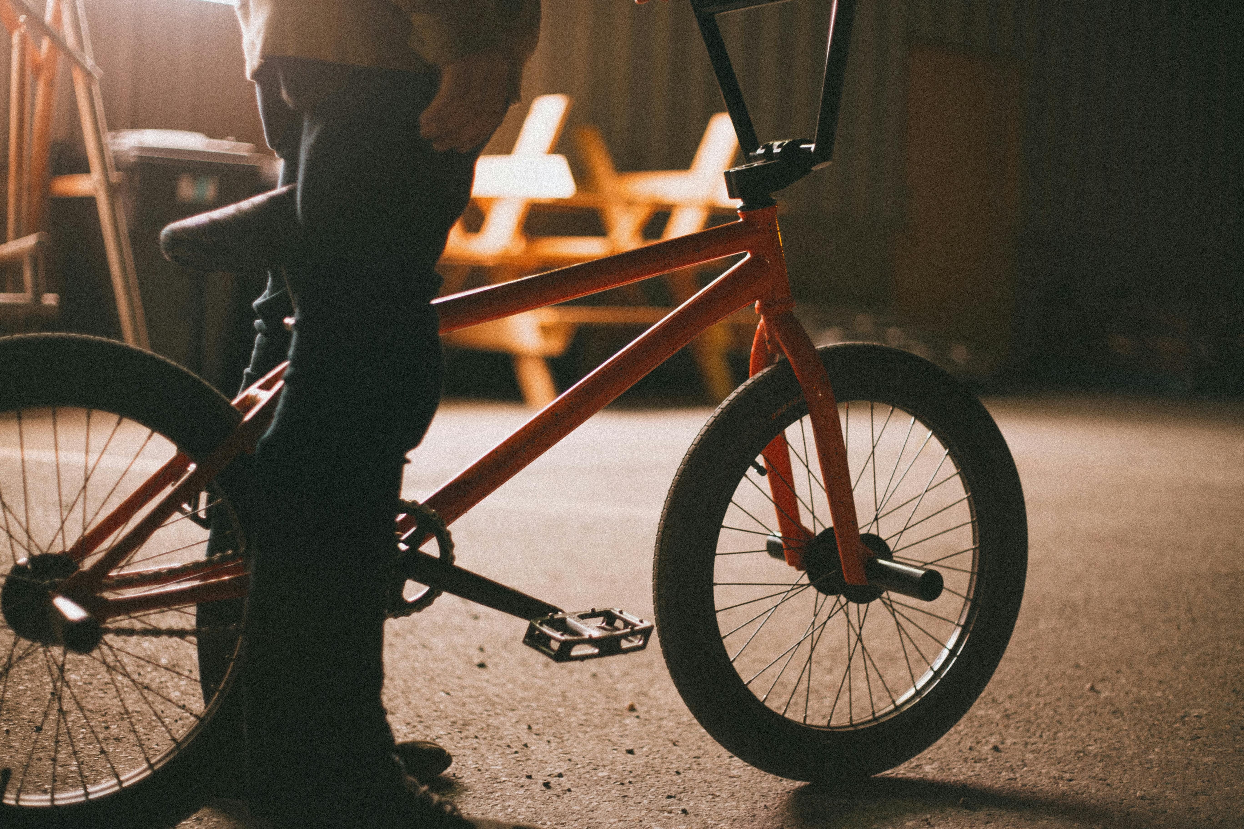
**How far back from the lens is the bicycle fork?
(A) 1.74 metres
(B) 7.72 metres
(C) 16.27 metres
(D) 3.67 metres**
(A)

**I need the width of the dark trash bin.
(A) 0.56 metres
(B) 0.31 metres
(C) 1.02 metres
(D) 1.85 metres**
(A)

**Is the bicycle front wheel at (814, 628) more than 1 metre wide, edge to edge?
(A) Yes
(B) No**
(B)

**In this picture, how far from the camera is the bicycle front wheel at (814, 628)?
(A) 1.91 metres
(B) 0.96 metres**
(A)

